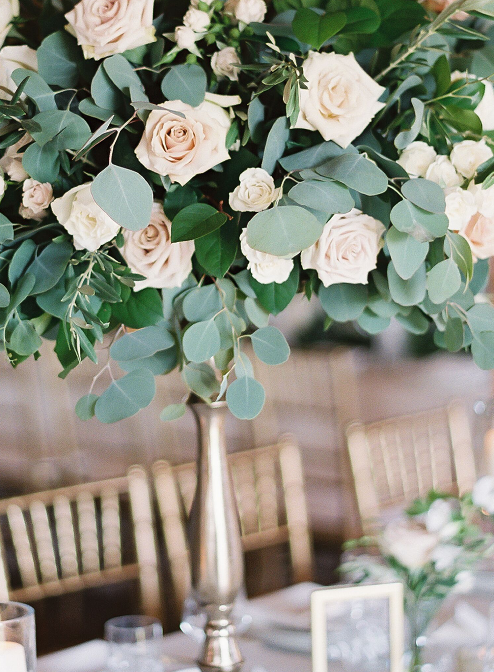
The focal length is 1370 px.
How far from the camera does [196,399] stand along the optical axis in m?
1.57

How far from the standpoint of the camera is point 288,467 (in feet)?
9.50

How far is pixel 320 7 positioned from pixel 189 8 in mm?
143

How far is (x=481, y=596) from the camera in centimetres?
232

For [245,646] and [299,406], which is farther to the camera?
[299,406]

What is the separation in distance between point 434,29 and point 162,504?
1589 millimetres

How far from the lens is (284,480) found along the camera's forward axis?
287cm

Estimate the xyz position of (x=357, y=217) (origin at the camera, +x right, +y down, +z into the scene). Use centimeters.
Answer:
(11, -12, 137)

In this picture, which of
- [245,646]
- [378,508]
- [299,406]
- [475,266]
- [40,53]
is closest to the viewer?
[40,53]

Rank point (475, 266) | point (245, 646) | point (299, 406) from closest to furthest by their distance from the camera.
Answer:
point (475, 266)
point (245, 646)
point (299, 406)

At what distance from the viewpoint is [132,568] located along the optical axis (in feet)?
8.95

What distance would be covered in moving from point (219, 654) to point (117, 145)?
1.95 ft

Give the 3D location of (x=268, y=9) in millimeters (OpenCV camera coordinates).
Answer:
(23, -353, 1476)

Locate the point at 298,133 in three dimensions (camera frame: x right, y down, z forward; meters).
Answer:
(0.05, -0.20, 1.38)

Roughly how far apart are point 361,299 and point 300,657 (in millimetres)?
789

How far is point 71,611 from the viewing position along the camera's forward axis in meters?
4.70

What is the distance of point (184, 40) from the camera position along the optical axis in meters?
1.32

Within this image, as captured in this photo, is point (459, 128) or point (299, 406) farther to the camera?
point (299, 406)

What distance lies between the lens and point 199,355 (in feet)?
4.47

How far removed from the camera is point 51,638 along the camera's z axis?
435 centimetres

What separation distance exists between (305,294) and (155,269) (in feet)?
0.69

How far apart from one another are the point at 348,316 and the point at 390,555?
54 cm

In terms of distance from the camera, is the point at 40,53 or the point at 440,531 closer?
the point at 40,53
